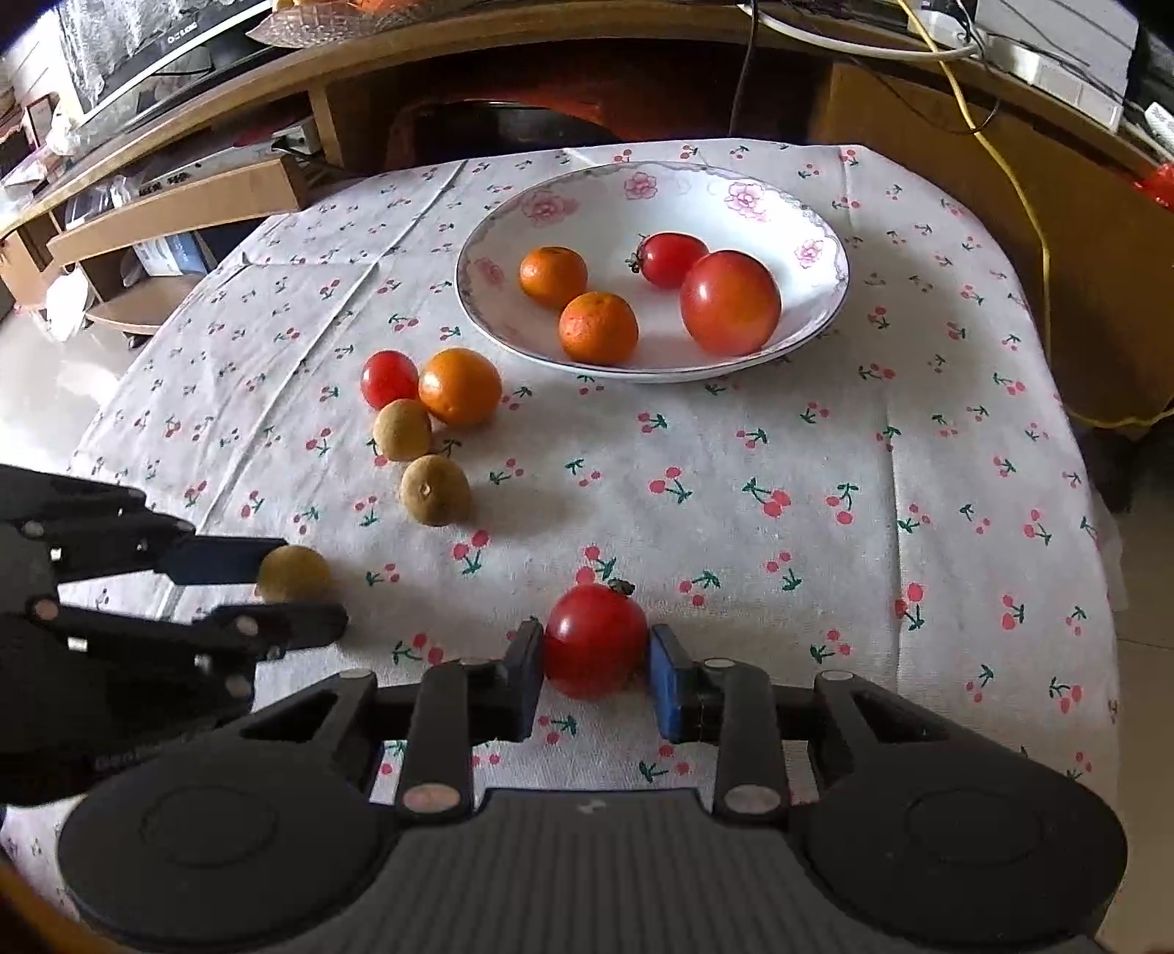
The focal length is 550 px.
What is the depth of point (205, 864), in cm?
3.7
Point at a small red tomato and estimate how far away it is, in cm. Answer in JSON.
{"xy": [594, 638], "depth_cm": 13.4}
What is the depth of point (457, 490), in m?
0.191
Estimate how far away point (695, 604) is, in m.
0.177
